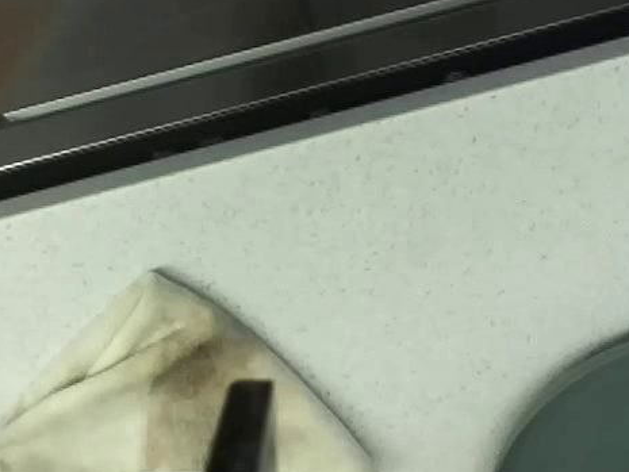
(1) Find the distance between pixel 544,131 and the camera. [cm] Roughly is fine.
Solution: approx. 56 centimeters
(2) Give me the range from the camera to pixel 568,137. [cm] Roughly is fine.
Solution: approx. 56 centimeters
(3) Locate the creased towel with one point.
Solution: 91,433
